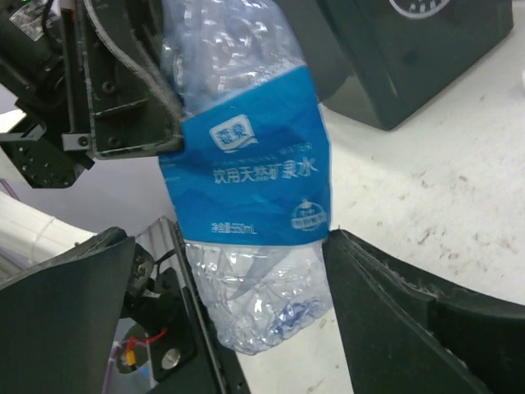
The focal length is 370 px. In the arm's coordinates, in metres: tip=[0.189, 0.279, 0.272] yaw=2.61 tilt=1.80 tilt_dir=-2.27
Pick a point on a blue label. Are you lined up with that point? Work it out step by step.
Blue label: pixel (248, 174)
Where the gripper would land, going straight down: (247, 257)
Offset right in the picture ≈ 0.020 m
Offset up in the picture ≈ 0.012 m
Picture right, in the arm's axes = (cos(yaw), sin(yaw)) = (cos(2.61), sin(2.61)) = (-0.862, 0.507)
Picture up, in the arm's axes = (-sin(yaw), cos(yaw)) = (-0.507, -0.862)
Move = offset right × picture right + offset up × picture up = 0.020 × (-0.862, 0.507) + 0.012 × (-0.507, -0.862) = (-0.023, 0.000) m
Target = tip + move = (0.189, 0.279) + (-0.023, 0.000) = (0.166, 0.279) m
Length of the move = √((-0.023)² + 0.000²) = 0.023 m
Lined up (within 0.02 m)? 0.023 ≥ 0.02, so no
